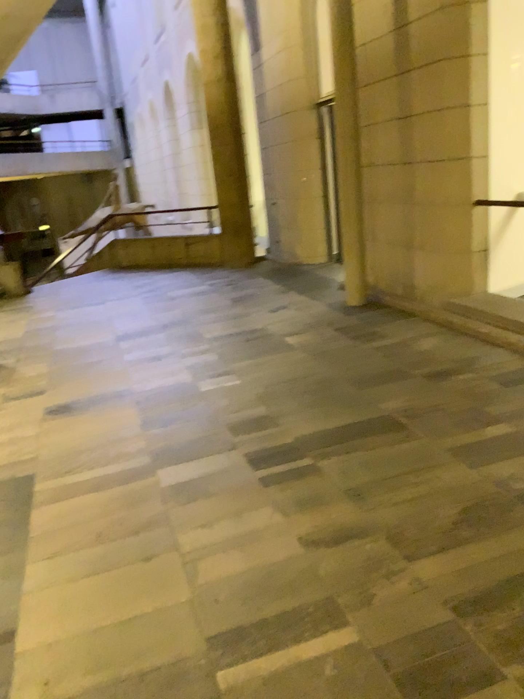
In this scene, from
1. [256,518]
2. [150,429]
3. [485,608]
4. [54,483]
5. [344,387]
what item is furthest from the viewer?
[344,387]

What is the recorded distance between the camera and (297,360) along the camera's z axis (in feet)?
14.3

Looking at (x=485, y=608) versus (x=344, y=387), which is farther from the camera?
(x=344, y=387)

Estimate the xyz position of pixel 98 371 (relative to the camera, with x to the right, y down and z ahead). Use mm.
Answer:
(-1300, 236, 4648)

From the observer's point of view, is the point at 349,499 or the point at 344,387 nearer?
the point at 349,499

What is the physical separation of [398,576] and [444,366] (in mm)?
2134

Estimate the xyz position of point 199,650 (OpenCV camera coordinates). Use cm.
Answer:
(-19, 96, 182)

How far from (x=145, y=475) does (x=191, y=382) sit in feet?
4.33

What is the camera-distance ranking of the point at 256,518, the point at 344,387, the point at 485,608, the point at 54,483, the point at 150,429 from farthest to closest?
1. the point at 344,387
2. the point at 150,429
3. the point at 54,483
4. the point at 256,518
5. the point at 485,608

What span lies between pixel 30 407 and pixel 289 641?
113 inches

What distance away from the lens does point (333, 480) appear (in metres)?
2.71

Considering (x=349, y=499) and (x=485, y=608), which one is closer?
(x=485, y=608)

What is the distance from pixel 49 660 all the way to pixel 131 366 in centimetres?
299

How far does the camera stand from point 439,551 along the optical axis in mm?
2135

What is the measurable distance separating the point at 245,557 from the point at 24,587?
854 millimetres

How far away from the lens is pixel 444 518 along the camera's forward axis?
7.62ft

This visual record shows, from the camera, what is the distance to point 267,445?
10.3 feet

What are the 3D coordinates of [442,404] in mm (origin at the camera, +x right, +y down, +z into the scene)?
(1050, 361, 3365)

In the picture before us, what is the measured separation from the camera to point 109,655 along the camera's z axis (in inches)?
72.7

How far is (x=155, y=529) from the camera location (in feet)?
8.13

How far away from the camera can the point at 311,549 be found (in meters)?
2.24

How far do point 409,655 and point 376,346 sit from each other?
115 inches

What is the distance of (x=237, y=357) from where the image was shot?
459cm
